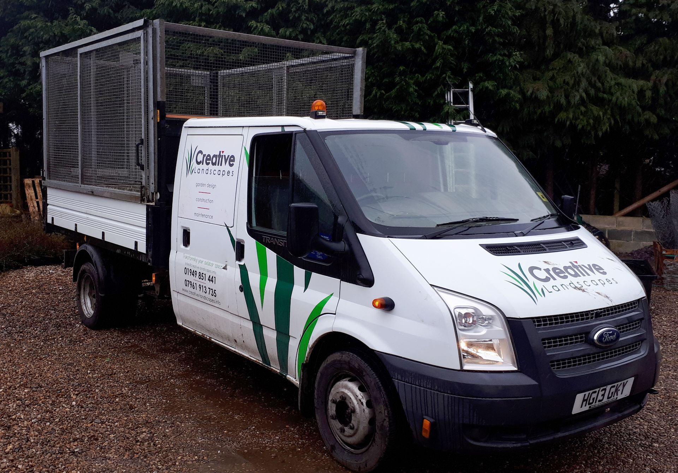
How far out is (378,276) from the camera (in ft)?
11.7

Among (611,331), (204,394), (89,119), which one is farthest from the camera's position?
(89,119)

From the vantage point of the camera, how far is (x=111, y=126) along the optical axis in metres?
6.27

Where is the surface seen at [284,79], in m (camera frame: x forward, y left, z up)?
(7.25, 0.62, 1.76)

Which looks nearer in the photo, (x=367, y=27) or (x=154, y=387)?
(x=154, y=387)

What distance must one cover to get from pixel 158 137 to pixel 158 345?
7.18ft

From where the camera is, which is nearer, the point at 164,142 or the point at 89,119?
the point at 164,142

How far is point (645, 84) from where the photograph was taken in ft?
35.0

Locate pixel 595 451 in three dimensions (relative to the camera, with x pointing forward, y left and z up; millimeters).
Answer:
(4188, -1661, -1394)

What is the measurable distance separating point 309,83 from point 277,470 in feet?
15.2

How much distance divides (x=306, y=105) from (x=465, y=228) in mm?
3874

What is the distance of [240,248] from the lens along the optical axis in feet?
15.2

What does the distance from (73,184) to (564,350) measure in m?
5.56

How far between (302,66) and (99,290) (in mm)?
3264

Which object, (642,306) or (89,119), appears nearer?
(642,306)

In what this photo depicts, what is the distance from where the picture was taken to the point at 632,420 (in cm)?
471

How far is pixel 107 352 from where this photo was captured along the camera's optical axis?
20.5ft

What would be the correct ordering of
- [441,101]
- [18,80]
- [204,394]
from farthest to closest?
[18,80] → [441,101] → [204,394]

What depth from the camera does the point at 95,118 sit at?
6555 mm

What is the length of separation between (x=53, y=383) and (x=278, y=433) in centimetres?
216

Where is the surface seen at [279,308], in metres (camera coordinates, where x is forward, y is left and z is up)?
(4.29, 0.40, -0.48)

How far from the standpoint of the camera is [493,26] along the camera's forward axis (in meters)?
10.4

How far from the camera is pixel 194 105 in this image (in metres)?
6.96
